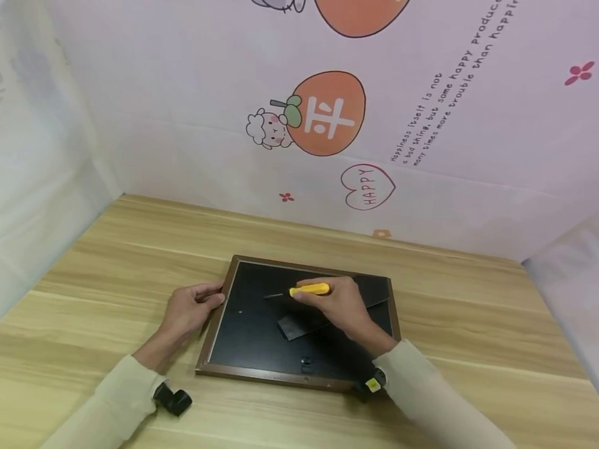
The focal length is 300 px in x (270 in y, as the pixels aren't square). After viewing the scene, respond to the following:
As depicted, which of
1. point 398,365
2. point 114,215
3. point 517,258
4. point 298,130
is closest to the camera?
point 398,365

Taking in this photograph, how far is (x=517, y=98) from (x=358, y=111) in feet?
0.731

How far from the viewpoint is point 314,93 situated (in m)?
0.458

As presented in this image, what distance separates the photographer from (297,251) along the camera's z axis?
2.064ft

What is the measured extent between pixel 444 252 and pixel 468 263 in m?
0.060

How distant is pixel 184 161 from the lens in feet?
1.975

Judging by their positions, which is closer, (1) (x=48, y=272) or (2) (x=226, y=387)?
(2) (x=226, y=387)

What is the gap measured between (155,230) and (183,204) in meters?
0.105

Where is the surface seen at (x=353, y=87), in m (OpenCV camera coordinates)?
(0.081, -0.228, 0.445)

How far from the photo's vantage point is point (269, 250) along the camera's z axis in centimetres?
62.2

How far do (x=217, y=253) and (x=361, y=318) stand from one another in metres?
0.333

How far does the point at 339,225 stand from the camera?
0.716 metres

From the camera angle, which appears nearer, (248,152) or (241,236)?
(248,152)

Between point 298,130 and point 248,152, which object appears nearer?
point 298,130

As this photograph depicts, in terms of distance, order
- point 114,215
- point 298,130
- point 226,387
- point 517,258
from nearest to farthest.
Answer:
1. point 226,387
2. point 298,130
3. point 114,215
4. point 517,258

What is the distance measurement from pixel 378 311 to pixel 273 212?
13.15 inches

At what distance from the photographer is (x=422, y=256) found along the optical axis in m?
0.697

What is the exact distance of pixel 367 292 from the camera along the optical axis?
0.581 m

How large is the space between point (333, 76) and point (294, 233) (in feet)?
1.216

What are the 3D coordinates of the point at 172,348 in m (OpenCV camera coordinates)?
(-0.179, 0.196, 0.418)

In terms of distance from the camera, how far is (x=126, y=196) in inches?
27.38

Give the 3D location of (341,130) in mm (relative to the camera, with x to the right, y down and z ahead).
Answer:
(71, -176, 501)

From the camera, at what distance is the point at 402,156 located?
0.528 metres
